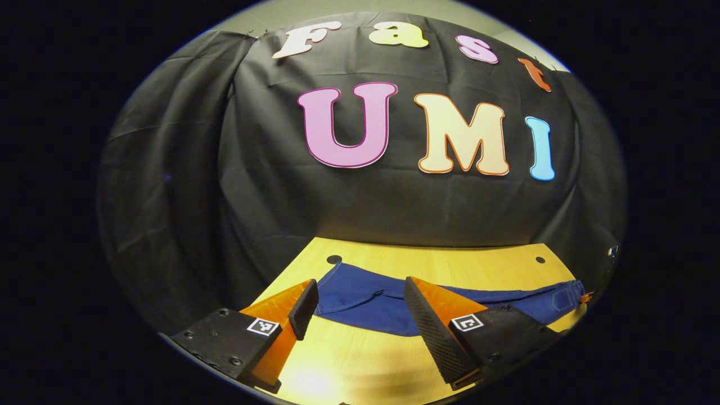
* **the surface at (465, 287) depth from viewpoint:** 15.6 inches
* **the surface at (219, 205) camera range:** 23.7 inches
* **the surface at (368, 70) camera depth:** 15.3 inches
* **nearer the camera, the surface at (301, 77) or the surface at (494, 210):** the surface at (301, 77)
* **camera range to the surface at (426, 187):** 20.8 inches
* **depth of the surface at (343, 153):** 20.4 inches
